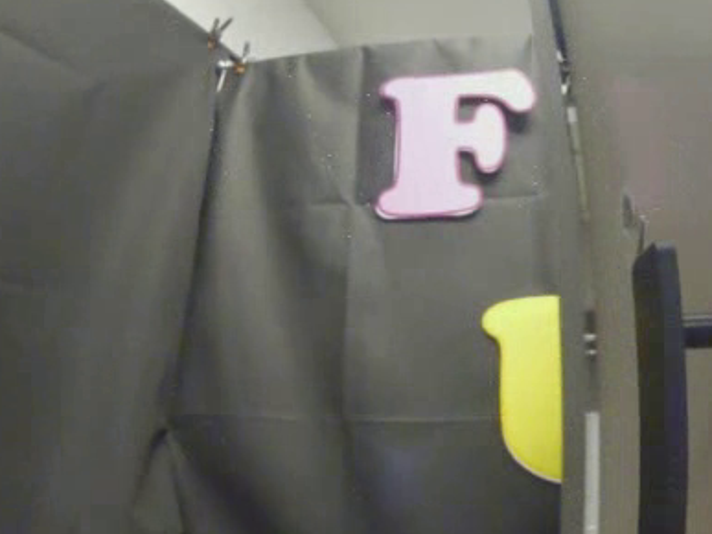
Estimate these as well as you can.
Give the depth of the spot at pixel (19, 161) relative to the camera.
Looks like 0.757 meters.
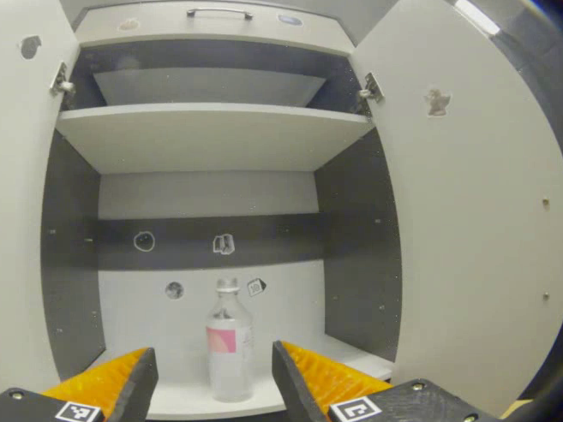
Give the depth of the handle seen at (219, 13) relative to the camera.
Looks like 0.386 meters.
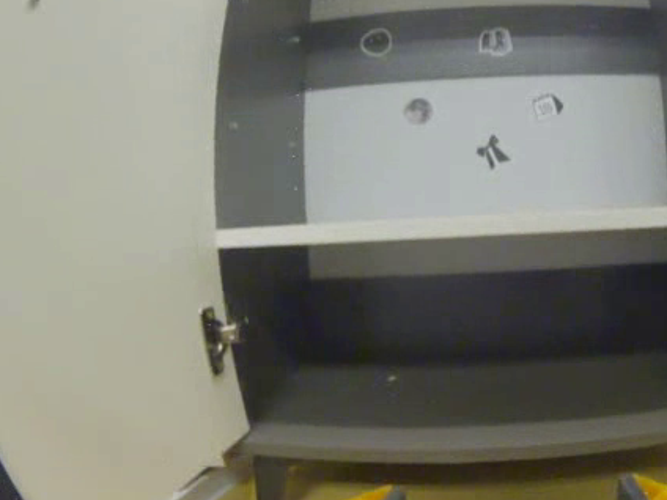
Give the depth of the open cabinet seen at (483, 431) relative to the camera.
Looks like 0.386 meters.
